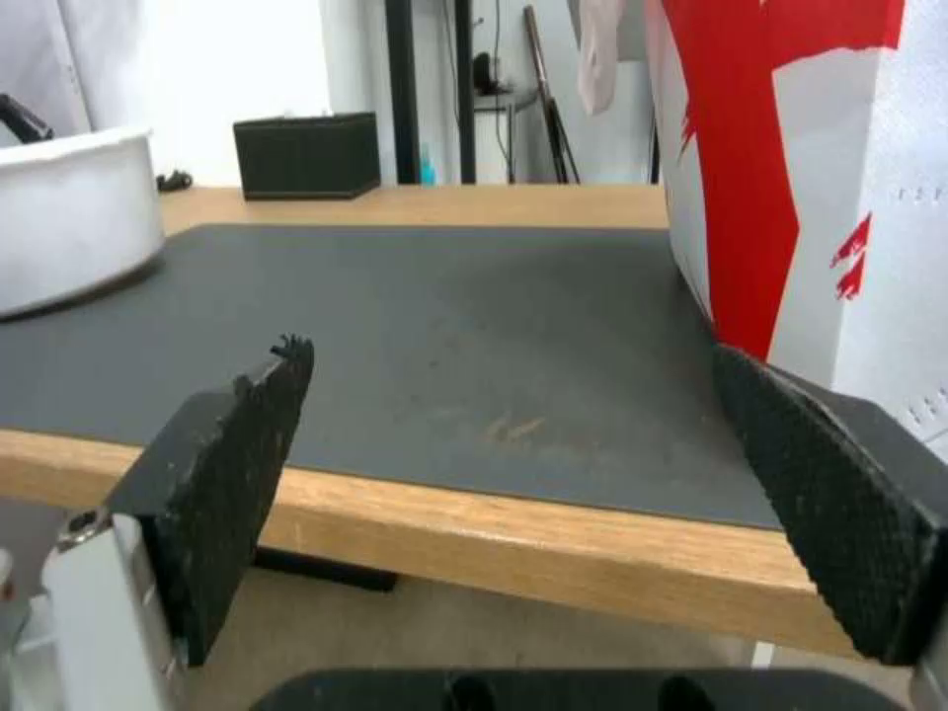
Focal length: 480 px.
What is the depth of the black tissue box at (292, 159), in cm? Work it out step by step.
Real span ~ 22.5 cm
Edge pixels: (239, 163), (377, 154)
Span in the image = sqrt((377 - 239)**2 + (163 - 154)**2) = 138 px
Distance from the camera = focal length * real span / span in the image = 480 * 22.5 / 138 = 78.3 cm
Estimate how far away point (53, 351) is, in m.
0.37
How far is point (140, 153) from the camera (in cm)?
44.5
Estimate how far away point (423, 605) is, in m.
1.19
